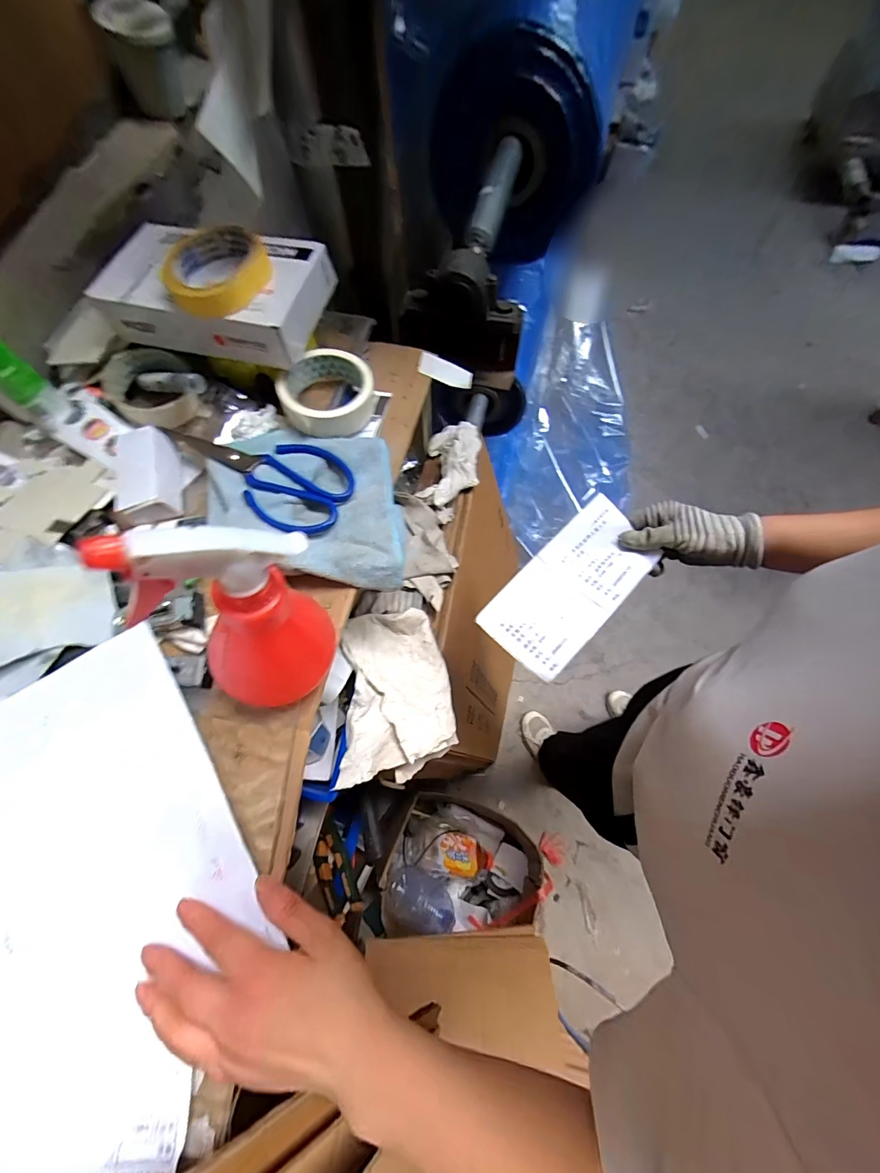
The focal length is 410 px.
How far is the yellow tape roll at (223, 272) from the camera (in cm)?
38.5
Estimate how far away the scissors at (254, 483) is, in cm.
40.7
